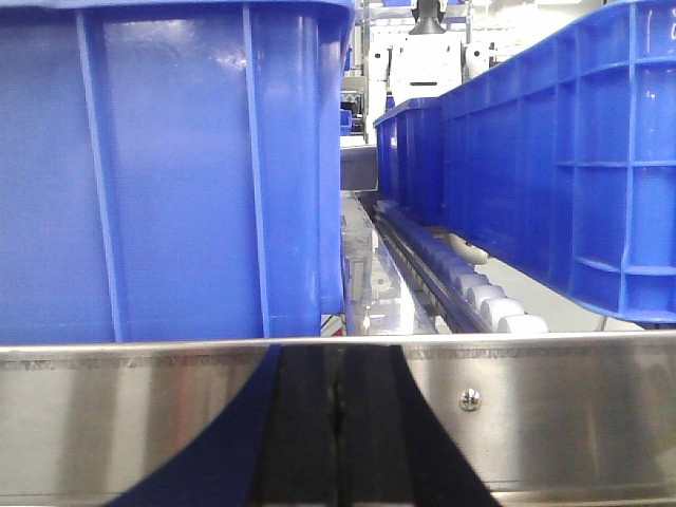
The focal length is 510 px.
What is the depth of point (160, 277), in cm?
24.1
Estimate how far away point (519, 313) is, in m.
0.30
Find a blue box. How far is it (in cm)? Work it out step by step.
Location: (560, 142)
Endpoints: (558, 32), (558, 290)
Span in the image = 290 - 32 = 258 px
Real span ≈ 16.2 cm
Depth = focal length × real span / span in the image = 510 × 16.2 / 258 = 32.0 cm
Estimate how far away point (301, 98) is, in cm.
22.7
